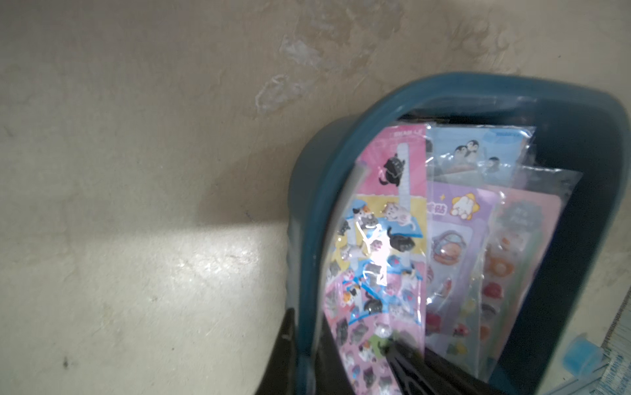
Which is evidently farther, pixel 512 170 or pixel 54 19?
pixel 512 170

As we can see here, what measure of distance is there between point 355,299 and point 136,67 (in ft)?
0.484

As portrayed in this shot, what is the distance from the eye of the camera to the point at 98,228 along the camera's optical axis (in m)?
0.104

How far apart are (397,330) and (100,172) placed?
0.563 ft

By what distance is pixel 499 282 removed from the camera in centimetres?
14.0

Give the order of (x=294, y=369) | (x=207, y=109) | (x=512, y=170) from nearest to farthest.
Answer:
1. (x=294, y=369)
2. (x=207, y=109)
3. (x=512, y=170)

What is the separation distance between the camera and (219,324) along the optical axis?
0.136 m

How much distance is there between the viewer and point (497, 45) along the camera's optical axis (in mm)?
142

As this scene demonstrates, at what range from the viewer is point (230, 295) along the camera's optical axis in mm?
133

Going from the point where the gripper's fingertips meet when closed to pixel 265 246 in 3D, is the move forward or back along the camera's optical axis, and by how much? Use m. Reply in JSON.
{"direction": "forward", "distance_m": 0.035}

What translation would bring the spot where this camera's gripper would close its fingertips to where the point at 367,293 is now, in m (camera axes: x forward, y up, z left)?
(0.028, -0.003, -0.035)

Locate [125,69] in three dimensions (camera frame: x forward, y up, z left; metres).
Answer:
(0.093, 0.048, 0.075)

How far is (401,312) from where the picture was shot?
0.417 feet

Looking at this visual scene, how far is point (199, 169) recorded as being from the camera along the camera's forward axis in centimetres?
11.0

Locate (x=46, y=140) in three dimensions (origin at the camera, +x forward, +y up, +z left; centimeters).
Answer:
(9.1, 2.0, 10.7)

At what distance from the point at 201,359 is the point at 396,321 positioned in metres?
0.122

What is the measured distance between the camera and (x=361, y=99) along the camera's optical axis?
0.125 meters

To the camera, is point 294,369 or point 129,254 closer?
point 294,369

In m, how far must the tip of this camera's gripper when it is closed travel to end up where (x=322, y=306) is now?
0.024

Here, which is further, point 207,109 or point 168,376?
point 168,376

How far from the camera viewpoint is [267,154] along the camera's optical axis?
0.387 ft

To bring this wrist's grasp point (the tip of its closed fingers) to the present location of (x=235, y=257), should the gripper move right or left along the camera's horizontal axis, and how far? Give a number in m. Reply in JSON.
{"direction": "left", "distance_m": 0.040}

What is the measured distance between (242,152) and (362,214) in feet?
0.224

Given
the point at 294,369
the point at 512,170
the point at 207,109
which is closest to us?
the point at 294,369

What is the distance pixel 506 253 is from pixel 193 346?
0.199 m

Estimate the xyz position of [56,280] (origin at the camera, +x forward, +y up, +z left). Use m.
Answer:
(0.105, -0.040, 0.119)

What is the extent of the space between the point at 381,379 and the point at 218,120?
0.542 ft
